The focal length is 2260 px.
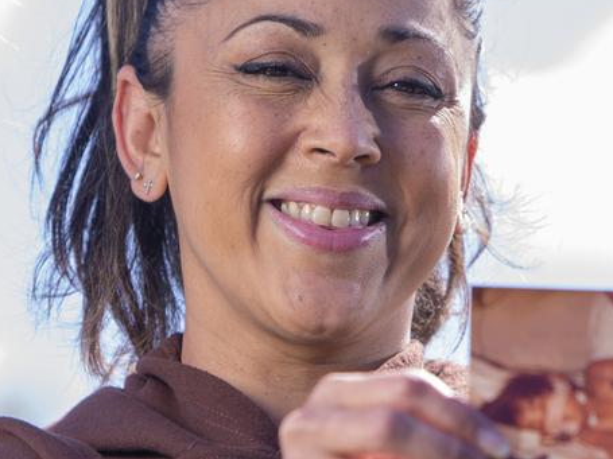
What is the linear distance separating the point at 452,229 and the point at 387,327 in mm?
216

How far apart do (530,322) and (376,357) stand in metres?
1.14

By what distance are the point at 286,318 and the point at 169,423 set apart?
0.88 ft

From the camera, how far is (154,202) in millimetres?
4390

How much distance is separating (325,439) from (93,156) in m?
2.15

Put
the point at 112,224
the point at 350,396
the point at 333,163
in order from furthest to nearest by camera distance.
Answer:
the point at 112,224 > the point at 333,163 > the point at 350,396

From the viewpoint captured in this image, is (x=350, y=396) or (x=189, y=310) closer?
(x=350, y=396)

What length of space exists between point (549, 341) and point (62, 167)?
2086 mm

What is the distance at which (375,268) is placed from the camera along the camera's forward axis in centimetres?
361

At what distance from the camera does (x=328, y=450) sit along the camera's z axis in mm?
2477

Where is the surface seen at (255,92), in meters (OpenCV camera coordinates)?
(-0.08, -0.22, 3.69)

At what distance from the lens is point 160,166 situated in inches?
161

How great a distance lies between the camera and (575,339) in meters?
2.73

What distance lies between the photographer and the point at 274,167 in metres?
3.65

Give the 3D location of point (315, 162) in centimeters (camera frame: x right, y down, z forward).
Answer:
(2, -11, 360)

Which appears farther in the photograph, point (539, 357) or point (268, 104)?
point (268, 104)

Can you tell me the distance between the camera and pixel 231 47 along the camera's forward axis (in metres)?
3.74

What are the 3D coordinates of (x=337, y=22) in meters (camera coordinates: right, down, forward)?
(0.05, -0.33, 3.65)

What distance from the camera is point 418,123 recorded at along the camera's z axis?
366 centimetres

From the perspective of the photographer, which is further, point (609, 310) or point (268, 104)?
point (268, 104)

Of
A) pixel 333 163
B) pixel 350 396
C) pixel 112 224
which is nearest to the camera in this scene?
pixel 350 396

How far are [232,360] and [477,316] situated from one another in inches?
45.5

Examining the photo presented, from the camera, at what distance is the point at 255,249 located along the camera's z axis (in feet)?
12.1
